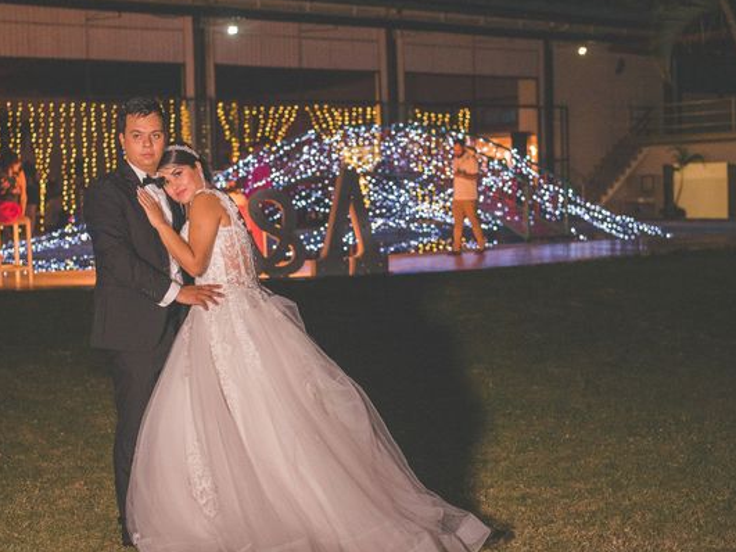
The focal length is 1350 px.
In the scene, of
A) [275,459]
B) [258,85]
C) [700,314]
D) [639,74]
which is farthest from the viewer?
[639,74]

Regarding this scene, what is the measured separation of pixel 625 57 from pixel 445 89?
6.96 metres

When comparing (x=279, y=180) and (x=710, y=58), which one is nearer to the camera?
(x=279, y=180)

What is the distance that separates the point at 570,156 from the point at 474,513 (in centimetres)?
3131

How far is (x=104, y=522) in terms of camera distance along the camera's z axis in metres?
6.36

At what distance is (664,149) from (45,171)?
18425mm

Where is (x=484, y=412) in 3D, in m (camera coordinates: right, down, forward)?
(0.78, 0.92, 9.10)

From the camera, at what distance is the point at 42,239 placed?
69.2 feet

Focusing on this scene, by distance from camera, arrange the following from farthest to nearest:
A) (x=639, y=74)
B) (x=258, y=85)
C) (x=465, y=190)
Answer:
(x=639, y=74), (x=258, y=85), (x=465, y=190)

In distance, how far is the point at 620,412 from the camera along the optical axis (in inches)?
354

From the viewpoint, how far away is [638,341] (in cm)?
1196

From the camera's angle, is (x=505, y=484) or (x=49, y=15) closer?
(x=505, y=484)

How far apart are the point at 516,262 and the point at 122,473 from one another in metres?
13.0

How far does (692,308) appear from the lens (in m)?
13.9

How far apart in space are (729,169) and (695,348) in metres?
28.0

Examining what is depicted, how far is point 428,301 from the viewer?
1398cm

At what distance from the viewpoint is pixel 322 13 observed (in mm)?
30369

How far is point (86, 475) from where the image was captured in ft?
24.2

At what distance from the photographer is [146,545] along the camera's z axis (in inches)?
215

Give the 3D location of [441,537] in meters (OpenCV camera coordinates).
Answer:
(0.30, 1.08, 5.58)

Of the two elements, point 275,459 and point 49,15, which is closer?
point 275,459

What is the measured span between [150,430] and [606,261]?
13304 mm

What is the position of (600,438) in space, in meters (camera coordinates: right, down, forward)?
(1.40, 0.98, 8.17)
